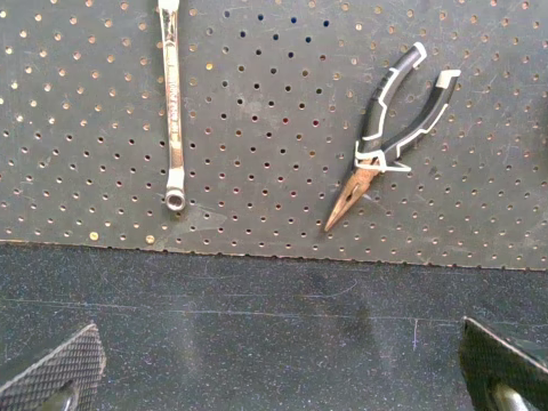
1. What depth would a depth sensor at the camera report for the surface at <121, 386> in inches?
9.3 inches
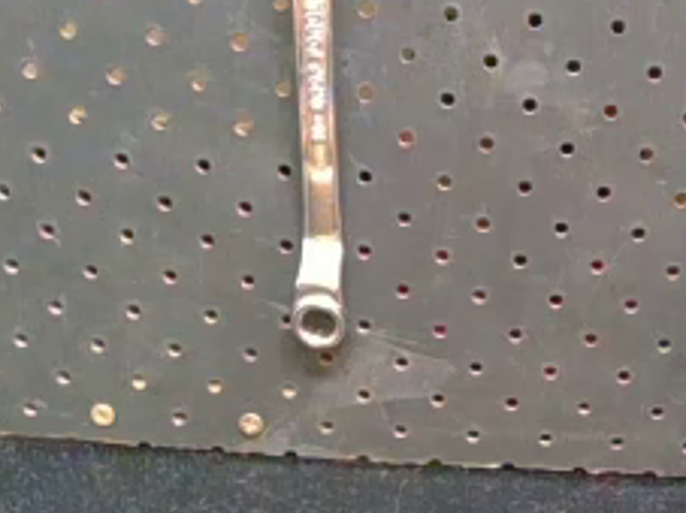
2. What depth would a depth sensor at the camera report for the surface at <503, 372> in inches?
13.4 inches
